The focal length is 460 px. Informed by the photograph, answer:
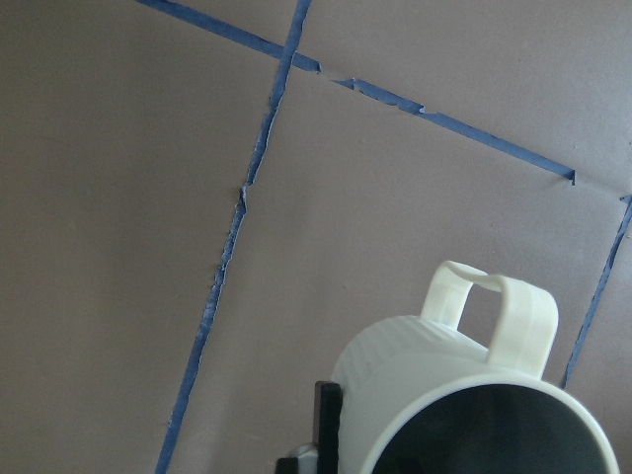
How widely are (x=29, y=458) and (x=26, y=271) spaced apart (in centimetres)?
14.9

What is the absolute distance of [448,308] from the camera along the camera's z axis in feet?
0.735

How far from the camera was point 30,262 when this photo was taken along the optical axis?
0.326 m

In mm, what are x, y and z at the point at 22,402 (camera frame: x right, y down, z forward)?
(-220, 122, 341)

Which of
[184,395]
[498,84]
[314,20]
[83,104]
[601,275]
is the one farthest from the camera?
[601,275]

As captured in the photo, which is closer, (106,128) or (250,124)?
(106,128)

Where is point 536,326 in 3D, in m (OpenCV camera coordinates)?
(0.076, 0.030, 0.158)

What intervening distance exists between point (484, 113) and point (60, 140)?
0.343 metres

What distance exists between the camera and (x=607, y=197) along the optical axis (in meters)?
0.471

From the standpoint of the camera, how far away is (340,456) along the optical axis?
0.154 m

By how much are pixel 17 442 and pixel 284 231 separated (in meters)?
0.259

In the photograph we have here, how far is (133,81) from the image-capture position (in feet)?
1.062

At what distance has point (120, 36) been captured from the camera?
1.037 ft

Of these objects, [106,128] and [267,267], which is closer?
[106,128]

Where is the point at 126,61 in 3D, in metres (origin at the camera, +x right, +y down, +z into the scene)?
(-0.132, -0.124, 0.320)

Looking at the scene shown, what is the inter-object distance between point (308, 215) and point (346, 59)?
12.8 cm

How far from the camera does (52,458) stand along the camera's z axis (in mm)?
356

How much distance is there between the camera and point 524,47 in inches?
16.16

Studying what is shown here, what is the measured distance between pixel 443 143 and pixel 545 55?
129 mm

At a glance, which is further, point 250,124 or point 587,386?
point 587,386

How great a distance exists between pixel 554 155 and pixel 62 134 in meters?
0.423

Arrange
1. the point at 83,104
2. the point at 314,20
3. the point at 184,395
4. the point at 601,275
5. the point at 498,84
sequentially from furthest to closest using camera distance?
the point at 601,275
the point at 498,84
the point at 184,395
the point at 314,20
the point at 83,104

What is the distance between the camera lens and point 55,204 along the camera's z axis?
0.324 m
